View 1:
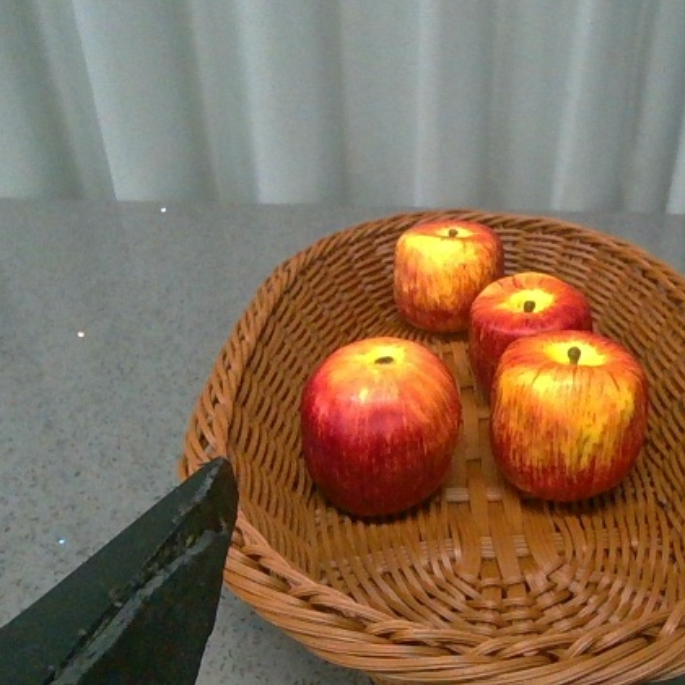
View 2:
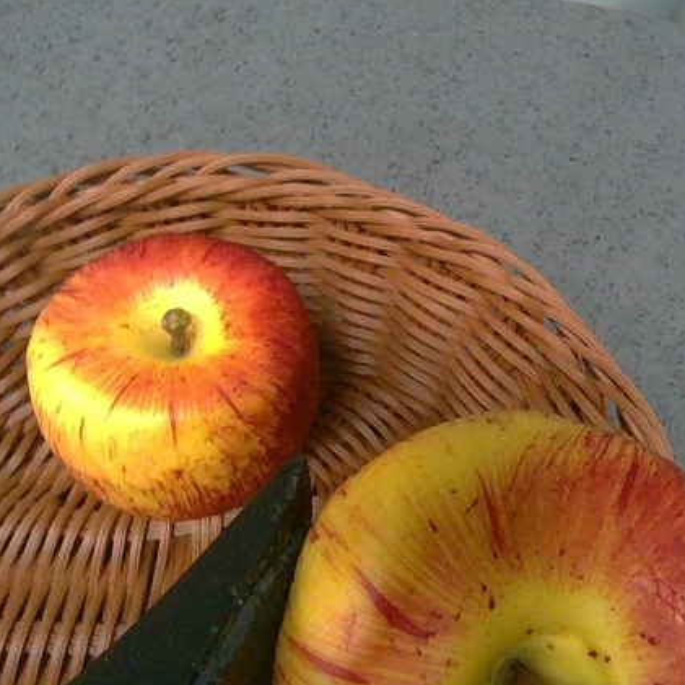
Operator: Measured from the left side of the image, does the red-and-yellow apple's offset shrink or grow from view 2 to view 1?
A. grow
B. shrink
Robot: A. grow
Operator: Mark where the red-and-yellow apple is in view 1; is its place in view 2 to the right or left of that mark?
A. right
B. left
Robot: B. left
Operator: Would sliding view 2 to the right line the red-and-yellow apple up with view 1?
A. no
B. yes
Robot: B. yes
